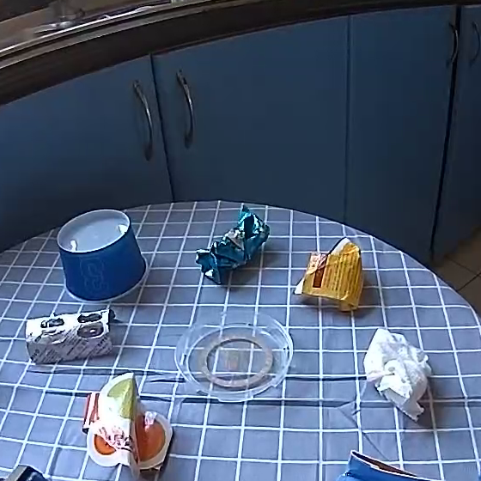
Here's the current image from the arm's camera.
If the camera were centred on the yellow wrapper at (x=335, y=275) and should pan to centre the teal foil wrapper at (x=234, y=243), which pan direction would be an error, right or left?
1) right 2) left
1
Which direction, left or right, in the image should the white tissue be carried to place it onto the orange wrapper at (x=124, y=428)?
1) right 2) left
2
A list sorted from nearest to farthest from the camera puts the orange wrapper at (x=124, y=428) before the teal foil wrapper at (x=234, y=243). Is that order correct or wrong?
1) wrong 2) correct
2
If the image is turned a quarter turn counterclockwise, does the teal foil wrapper at (x=234, y=243) end up lower or higher than the white tissue?
1) lower 2) higher
1
Pushing the yellow wrapper at (x=335, y=275) over toward the orange wrapper at (x=124, y=428): left or right, camera view?
1) left 2) right
1
If the photo is rotated 90 degrees clockwise, which ends up farther left: the teal foil wrapper at (x=234, y=243) or the white tissue?
1) the white tissue 2) the teal foil wrapper
1
